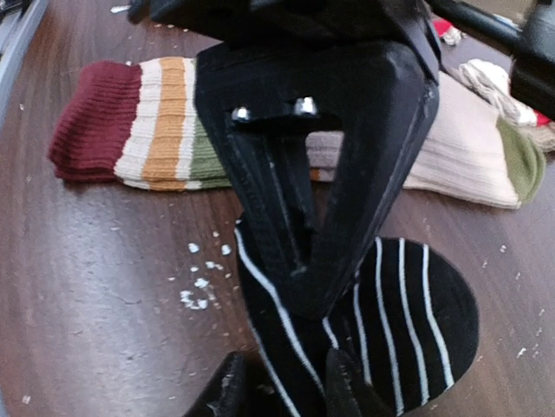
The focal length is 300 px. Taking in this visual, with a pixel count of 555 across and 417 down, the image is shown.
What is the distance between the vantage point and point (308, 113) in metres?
0.066

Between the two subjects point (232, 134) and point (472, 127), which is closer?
point (232, 134)

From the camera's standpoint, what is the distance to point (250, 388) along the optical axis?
0.093m

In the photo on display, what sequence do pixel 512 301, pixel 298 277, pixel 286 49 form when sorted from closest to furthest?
1. pixel 286 49
2. pixel 298 277
3. pixel 512 301

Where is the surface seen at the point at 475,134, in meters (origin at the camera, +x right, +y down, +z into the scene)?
(0.133, -0.049, 0.168)

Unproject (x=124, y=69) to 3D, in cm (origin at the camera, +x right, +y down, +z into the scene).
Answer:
(-8.7, -7.6, 13.6)

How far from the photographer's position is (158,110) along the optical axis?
13.2 cm

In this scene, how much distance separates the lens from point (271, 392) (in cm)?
9.3

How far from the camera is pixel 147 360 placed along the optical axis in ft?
0.295

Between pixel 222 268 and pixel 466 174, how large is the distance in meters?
0.149

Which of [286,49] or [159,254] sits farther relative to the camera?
[159,254]

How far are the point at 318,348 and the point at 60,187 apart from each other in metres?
0.133

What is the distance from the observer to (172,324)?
0.322ft

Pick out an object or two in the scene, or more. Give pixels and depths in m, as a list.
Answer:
- white crumbs [199,282]: 0.108 m
- beige banded sock [139,122]: 0.128 m

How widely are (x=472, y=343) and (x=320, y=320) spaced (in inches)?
3.06

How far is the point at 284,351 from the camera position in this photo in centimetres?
9.3

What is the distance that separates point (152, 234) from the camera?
11.3cm

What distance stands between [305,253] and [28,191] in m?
0.135
